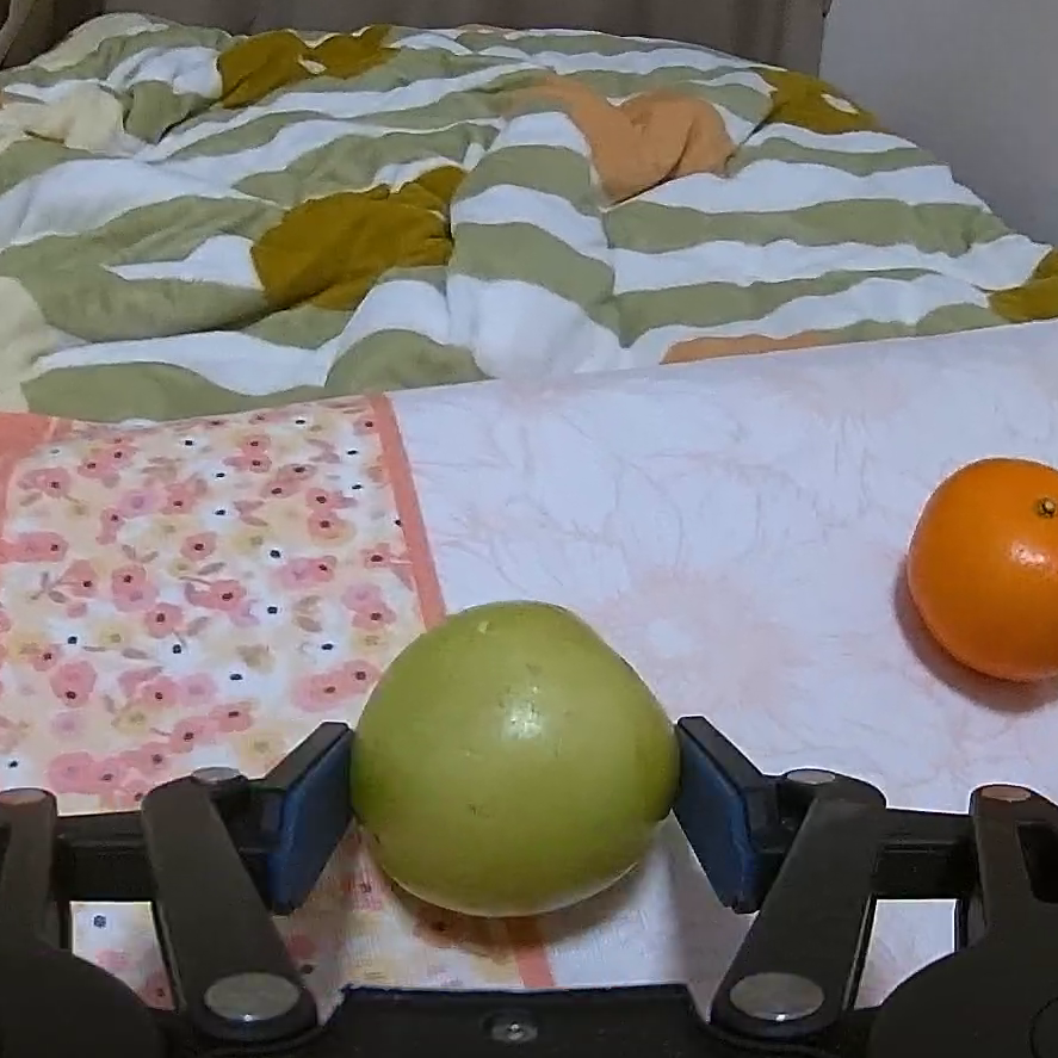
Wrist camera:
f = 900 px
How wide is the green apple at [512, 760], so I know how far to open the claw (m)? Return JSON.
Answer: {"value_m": 0.049}
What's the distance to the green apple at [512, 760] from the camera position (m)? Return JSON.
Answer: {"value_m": 0.125}
